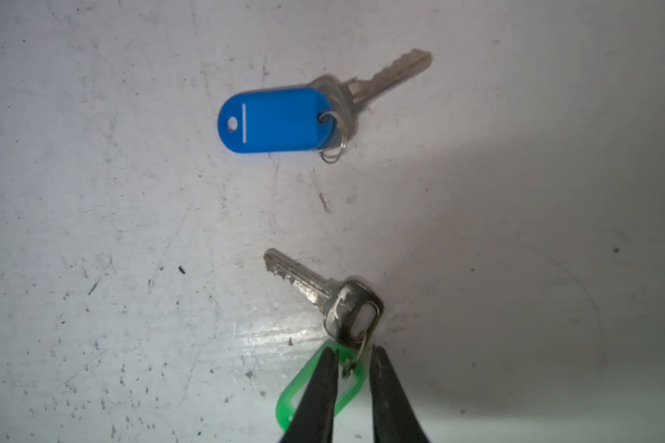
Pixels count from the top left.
Input: Does the direction the gripper faces take it within 4 centimeters of the green-tagged key seen at <303, 283>? Return a boolean.
Output: True
Input: How far does the TCP still need to travel forward to reach the level of the green-tagged key seen at <303, 283>?
Output: About 2.0 centimeters
